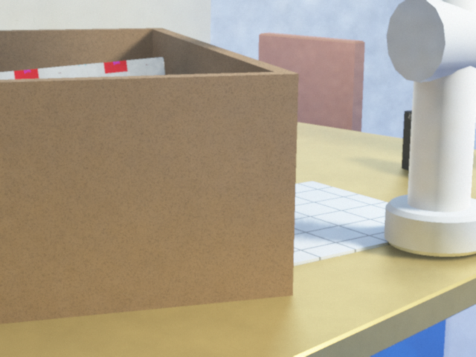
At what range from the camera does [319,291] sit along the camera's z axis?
82.5 cm

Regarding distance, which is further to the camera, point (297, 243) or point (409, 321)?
point (297, 243)

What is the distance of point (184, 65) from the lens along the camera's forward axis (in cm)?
101.9

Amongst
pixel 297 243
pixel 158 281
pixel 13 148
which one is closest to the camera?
pixel 13 148

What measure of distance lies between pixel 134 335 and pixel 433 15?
0.361 meters

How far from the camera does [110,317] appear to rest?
76.3 centimetres

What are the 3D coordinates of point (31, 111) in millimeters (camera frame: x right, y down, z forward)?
(-140, -45, 723)

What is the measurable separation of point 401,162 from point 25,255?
666 millimetres

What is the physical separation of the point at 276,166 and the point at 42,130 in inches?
6.85

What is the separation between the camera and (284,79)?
77.6cm

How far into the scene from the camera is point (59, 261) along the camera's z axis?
75.2 centimetres

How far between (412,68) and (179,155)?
0.800ft

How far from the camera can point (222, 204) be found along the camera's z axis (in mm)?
781

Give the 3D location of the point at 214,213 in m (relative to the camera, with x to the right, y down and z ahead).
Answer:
(-0.017, 0.026, 0.781)

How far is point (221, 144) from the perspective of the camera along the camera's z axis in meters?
0.771

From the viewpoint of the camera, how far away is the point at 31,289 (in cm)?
75.0

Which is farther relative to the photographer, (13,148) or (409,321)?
(409,321)

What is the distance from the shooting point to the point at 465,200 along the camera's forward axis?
925 millimetres

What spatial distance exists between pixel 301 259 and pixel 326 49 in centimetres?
146.3

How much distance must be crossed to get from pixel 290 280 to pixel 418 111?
8.03 inches

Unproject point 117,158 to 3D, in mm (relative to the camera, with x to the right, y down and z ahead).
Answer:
(-84, -14, 749)

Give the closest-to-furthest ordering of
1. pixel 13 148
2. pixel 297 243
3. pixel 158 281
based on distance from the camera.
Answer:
pixel 13 148 → pixel 158 281 → pixel 297 243
